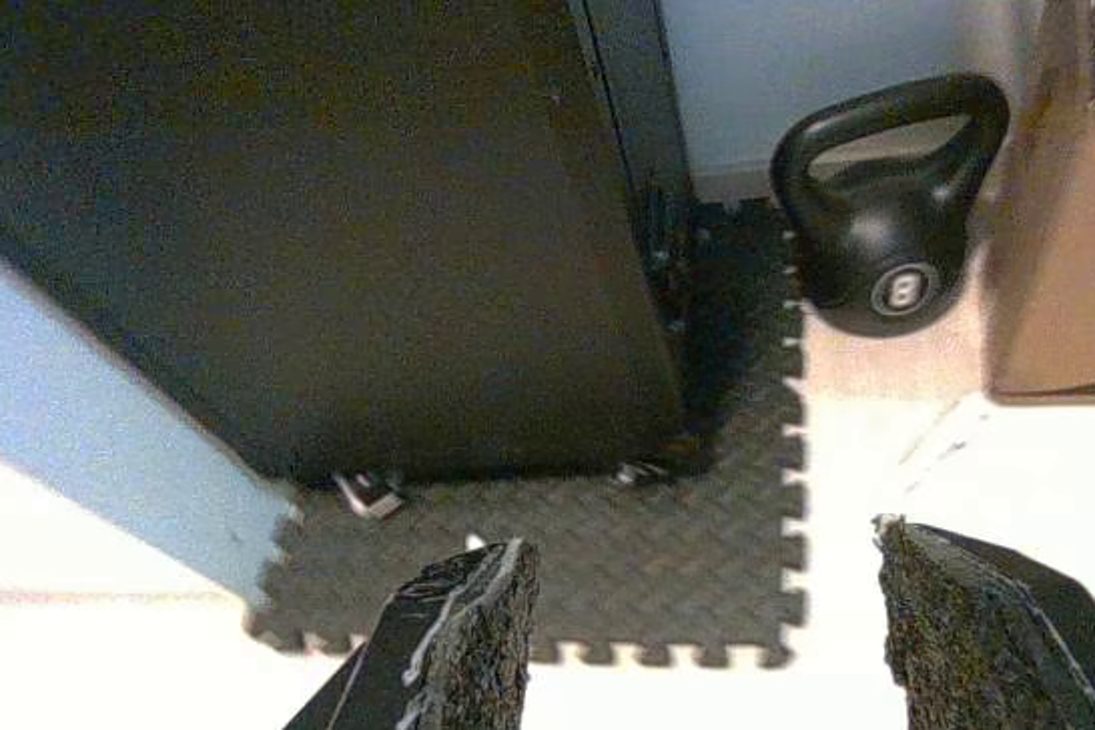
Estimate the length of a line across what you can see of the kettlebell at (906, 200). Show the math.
Actual size: about 23.0 cm
Edges: (874, 93), (941, 312)
Size in pixels = sqrt((941 - 874)^2 + (312 - 93)^2) = 229 px
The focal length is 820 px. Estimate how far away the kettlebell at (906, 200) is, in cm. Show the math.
Depth = focal length * actual size / size in pixels = 820 * 23.0 / 229 = 82.4 cm
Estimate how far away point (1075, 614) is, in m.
0.07
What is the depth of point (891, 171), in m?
0.80
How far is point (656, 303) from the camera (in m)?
0.61
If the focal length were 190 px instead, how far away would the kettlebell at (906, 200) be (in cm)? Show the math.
Depth = focal length * actual size / size in pixels = 190 * 23.0 / 229 = 19.1 cm
